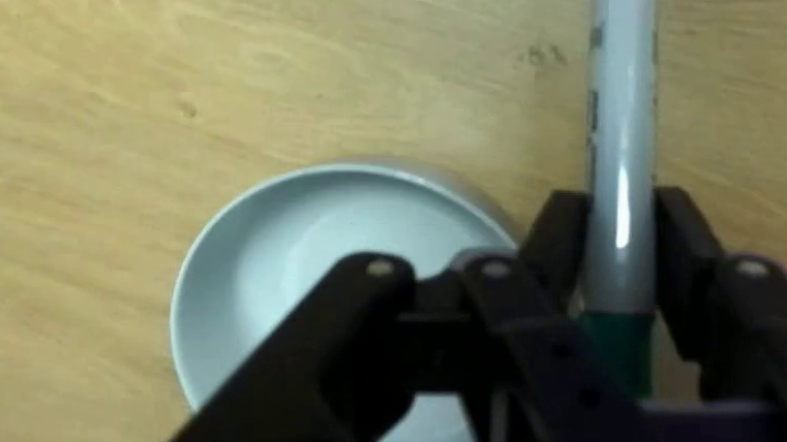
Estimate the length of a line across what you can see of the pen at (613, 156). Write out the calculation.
True size: about 1.3 cm
Edges: (590, 156), (653, 158)
Apparent size = sqrt((653 - 590)^2 + (158 - 156)^2) = 63 px
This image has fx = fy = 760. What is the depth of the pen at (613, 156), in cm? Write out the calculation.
Depth = focal length * true size / apparent size = 760 * 1.3 / 63 = 15.7 cm
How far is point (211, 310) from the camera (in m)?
0.374
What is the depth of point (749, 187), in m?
0.363
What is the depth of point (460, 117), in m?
0.376
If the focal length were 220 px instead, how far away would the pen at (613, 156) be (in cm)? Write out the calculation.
Depth = focal length * true size / apparent size = 220 * 1.3 / 63 = 4.5 cm
